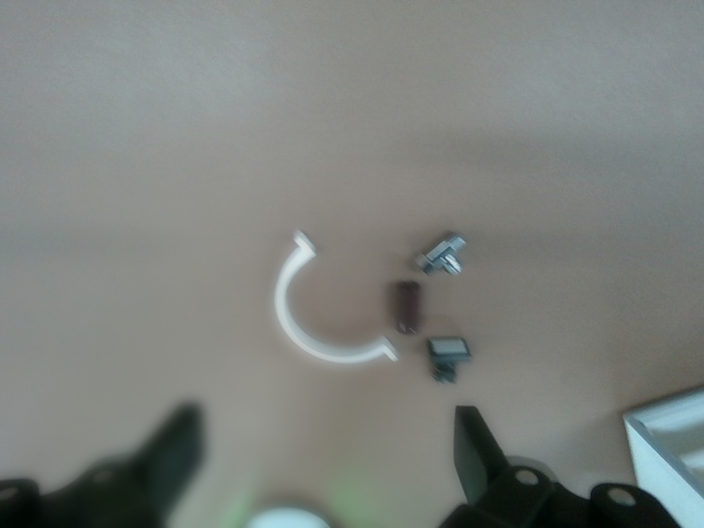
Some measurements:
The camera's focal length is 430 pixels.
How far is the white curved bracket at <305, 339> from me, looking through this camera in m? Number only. 0.535
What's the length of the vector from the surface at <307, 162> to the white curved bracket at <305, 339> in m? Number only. 0.216
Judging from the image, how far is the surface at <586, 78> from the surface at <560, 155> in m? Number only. 0.080
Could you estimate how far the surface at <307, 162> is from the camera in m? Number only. 0.468
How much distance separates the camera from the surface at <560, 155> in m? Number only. 0.474
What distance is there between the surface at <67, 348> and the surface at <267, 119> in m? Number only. 0.392
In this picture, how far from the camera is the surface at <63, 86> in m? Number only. 0.433
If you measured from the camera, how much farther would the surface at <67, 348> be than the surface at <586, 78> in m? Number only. 0.099
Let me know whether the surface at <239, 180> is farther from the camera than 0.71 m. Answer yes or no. no
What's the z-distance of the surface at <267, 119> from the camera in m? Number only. 0.450
